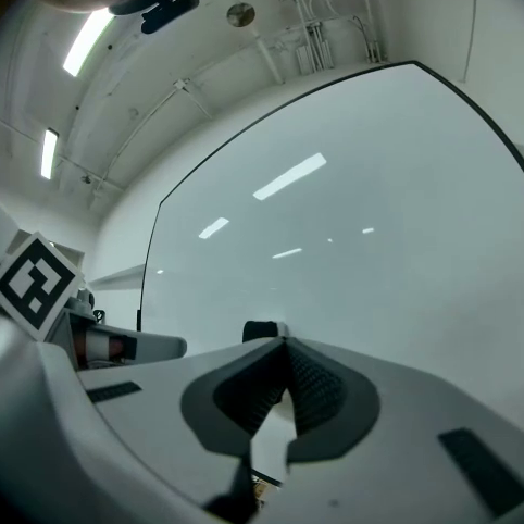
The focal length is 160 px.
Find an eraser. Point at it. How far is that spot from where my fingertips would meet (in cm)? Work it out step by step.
Where the fingertips would meet: pixel (277, 331), depth ~ 10.7 cm
Eraser: pixel (260, 332), depth ~ 20.0 cm
Ahead = object depth - fingertip depth = 20.0 - 10.7 = 9.3 cm
Right of the fingertips ~ -2.8 cm
Down from the fingertips ~ 4.8 cm
Straight-line distance = sqrt(ahead**2 + right**2 + down**2) = sqrt(9.3**2 + (-2.8)**2 + 4.8**2) = 10.8 cm
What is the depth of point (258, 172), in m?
0.341
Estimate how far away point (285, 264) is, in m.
0.243
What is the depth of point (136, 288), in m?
1.070
